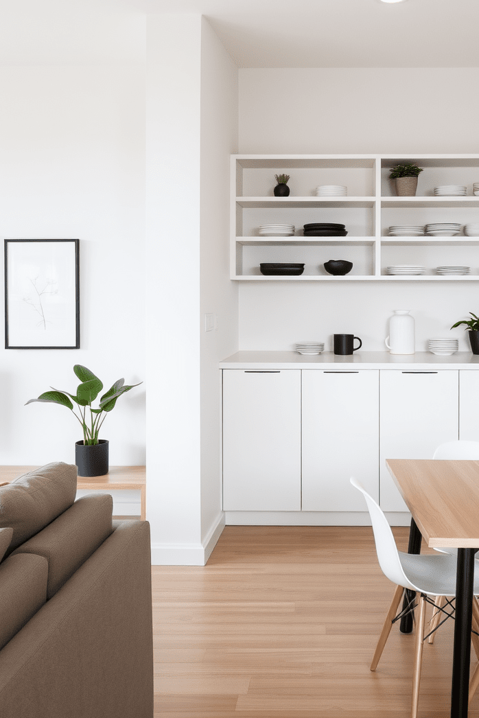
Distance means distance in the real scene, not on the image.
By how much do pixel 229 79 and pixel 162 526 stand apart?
8.83 ft

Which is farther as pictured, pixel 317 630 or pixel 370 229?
pixel 370 229

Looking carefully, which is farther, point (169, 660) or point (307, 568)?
point (307, 568)

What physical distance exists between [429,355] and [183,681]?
104 inches

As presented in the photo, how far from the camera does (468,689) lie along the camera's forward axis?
2095 mm

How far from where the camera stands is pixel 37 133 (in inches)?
171

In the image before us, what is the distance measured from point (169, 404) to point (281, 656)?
138 cm

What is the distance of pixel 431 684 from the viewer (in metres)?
2.52

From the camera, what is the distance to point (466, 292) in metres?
4.49

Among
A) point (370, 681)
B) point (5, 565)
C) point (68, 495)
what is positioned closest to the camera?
point (5, 565)

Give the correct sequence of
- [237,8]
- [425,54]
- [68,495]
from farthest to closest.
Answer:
[425,54]
[237,8]
[68,495]

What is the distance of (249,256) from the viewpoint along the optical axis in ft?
15.1

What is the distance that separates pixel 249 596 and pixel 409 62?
10.9ft

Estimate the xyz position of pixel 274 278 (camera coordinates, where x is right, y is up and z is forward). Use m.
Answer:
(0.22, 0.51, 4.27)

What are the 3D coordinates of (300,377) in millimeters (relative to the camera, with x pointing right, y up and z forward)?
(362, -103, 4046)

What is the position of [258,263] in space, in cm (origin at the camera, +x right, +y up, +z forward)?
(13, 64, 461)

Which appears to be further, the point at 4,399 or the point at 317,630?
the point at 4,399

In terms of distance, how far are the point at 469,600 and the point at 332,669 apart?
32.3 inches

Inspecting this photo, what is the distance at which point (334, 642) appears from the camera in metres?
2.81

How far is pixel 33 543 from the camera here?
5.69 ft

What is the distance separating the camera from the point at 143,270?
4.36 meters

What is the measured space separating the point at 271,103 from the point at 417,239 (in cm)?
137

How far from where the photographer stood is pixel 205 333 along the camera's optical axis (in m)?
3.66
